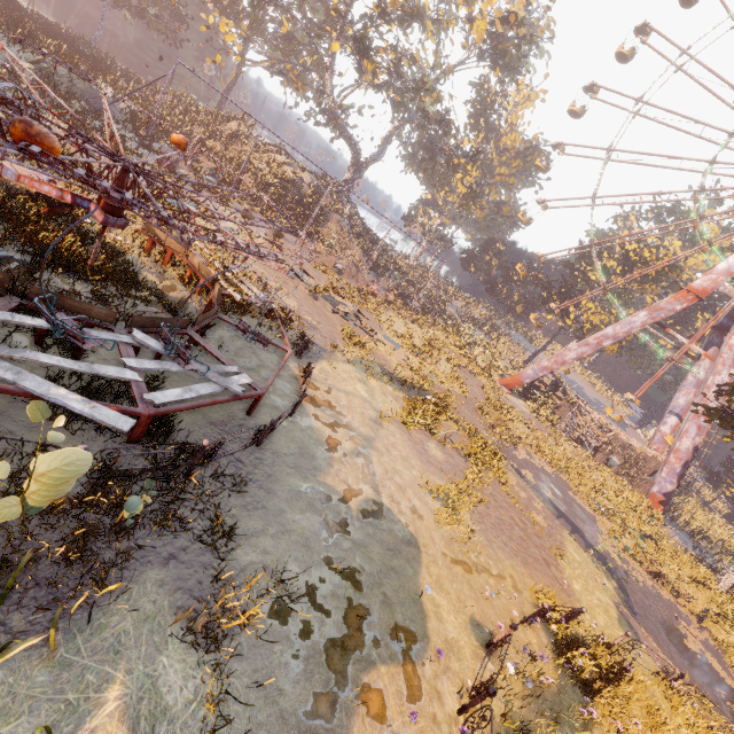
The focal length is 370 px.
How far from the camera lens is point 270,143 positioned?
40562 millimetres

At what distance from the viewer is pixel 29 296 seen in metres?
7.27

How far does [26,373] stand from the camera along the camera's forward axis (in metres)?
6.06

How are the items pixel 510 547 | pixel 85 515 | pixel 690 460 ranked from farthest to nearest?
pixel 690 460 > pixel 510 547 > pixel 85 515

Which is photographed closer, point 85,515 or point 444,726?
point 85,515

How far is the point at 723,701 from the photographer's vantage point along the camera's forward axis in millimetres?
14148

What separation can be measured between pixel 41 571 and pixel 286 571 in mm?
3729

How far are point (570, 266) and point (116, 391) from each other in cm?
4985

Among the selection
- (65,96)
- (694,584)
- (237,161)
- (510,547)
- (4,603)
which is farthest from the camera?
(237,161)

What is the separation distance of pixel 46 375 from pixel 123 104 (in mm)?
32525

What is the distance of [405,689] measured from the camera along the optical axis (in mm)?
6648

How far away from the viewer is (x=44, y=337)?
7773 millimetres

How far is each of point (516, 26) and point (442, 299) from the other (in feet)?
101

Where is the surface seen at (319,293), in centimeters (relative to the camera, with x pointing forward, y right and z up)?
(2397, -311, 483)

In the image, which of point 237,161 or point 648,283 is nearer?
point 237,161

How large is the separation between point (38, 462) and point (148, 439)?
3749 mm

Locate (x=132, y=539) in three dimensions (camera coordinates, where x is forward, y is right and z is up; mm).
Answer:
(5949, -3802, -2798)

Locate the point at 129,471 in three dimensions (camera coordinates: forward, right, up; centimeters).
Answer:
(671, -435, -192)

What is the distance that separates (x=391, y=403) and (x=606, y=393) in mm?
79839

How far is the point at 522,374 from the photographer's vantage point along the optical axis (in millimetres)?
34531

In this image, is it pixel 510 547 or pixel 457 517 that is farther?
pixel 510 547

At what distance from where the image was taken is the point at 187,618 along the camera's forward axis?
18.2ft

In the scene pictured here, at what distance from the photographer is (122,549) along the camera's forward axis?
577 cm
